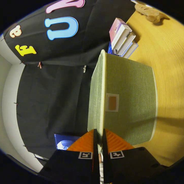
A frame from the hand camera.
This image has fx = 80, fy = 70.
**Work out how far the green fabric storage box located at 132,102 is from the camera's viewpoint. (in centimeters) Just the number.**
17.6

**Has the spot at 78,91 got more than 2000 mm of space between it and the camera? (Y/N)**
N

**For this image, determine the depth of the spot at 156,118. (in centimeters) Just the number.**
17.6

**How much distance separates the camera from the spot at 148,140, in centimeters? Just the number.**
16.4

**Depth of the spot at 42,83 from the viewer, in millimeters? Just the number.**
1033

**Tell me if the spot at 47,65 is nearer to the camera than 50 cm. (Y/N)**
N

